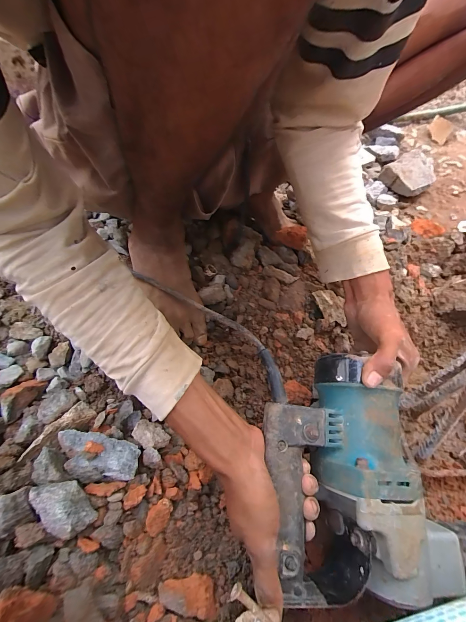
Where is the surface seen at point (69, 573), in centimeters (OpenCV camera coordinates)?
(-14.5, 23.2, 22.1)

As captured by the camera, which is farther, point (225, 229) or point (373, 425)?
point (225, 229)

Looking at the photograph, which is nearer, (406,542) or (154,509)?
(406,542)

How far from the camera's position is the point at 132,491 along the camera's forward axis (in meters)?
0.274

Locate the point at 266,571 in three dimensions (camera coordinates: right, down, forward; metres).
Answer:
(0.028, 0.218, 0.214)

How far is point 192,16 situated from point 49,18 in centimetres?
15.7

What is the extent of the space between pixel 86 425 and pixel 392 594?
35.3 centimetres

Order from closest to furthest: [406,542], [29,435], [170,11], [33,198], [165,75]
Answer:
[170,11] < [165,75] < [33,198] < [406,542] < [29,435]

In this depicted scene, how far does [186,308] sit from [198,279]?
91 mm

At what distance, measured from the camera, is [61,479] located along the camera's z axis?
25.4 cm

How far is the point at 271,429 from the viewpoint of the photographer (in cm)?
26.7

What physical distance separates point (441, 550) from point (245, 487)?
0.737ft

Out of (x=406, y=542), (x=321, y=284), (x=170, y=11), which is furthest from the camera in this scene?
(x=321, y=284)

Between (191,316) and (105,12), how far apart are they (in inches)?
12.49

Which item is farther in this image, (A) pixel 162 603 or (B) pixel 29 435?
(B) pixel 29 435

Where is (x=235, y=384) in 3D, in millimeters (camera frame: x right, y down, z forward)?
(3, 121, 436)

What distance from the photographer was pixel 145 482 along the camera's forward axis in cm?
29.0

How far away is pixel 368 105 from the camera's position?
29.2 centimetres

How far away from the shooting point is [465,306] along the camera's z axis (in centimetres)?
48.8

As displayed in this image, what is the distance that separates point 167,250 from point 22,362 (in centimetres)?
24.4

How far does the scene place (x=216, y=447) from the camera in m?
0.231

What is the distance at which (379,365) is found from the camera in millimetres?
272

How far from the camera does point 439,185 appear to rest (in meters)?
0.673
